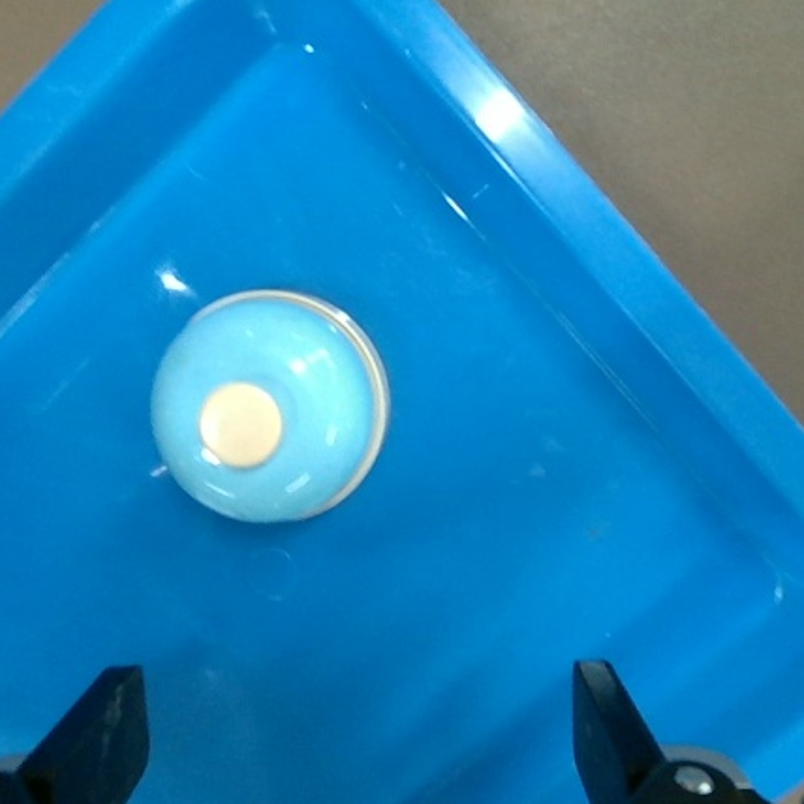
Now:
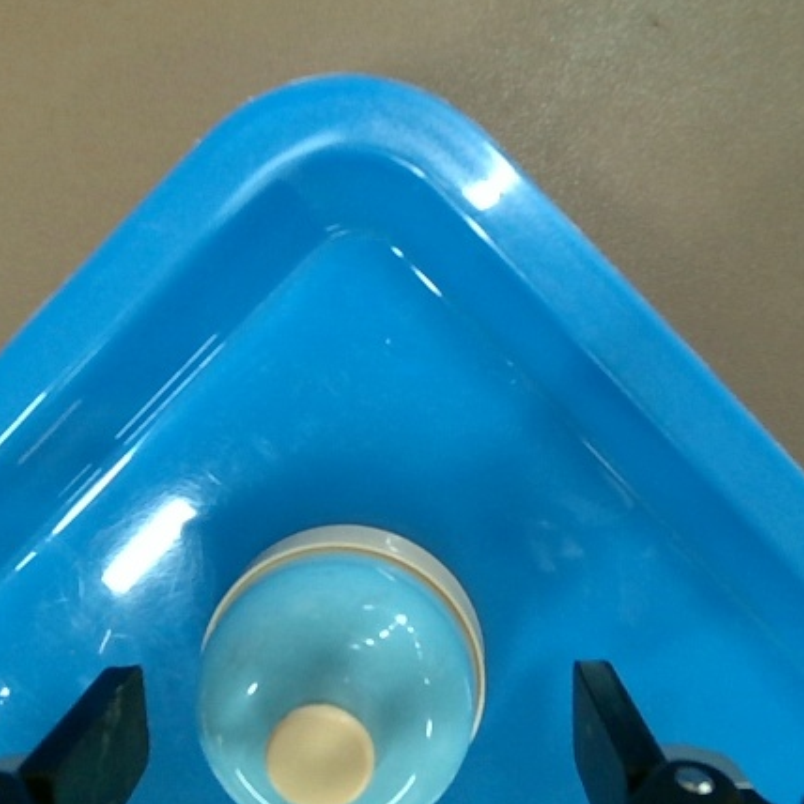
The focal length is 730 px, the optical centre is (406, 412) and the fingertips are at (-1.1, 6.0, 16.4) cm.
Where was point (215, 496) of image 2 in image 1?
[185, 261]
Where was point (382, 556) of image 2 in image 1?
[330, 316]
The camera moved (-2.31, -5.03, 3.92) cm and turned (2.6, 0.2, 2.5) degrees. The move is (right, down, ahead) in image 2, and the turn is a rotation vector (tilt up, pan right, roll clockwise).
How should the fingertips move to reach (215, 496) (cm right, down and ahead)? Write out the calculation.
In image 1: (185, 261)
Lens distortion: small
Without the rotation = (185, 261) rotated by (-2.6, -0.2, -2.5) degrees = (178, 305)
Parallax in y = 305 − 496 = -191 px
Pixels from centre = 305 − 412 = -107 px
Depth = (focal length × move down − pixels from centre × move ahead) / parallax = (730 × (-5.03) − (-107) × 3.92) / (-191) = (-3671.9 − (-419.44)) / (-191) = -3252.46 / (-191) = 17.0 cm
Right of the camera = (x − centre x) × depth / focal length = (215 − 406) × 17.0 / 730 = -4.4 cm
Down from the camera = (y − centre y) × depth / focal length = (496 − 412) × 17.0 / 730 = 2.0 cm
From the fingertips = (right, down, depth) − fingertips = (-4.4, 2.0, 17.0) − (-1.1, 6.0, 16.4) = (-3.3, -4.0, 0.6) cm
Would closing now pinch that exact spot? no
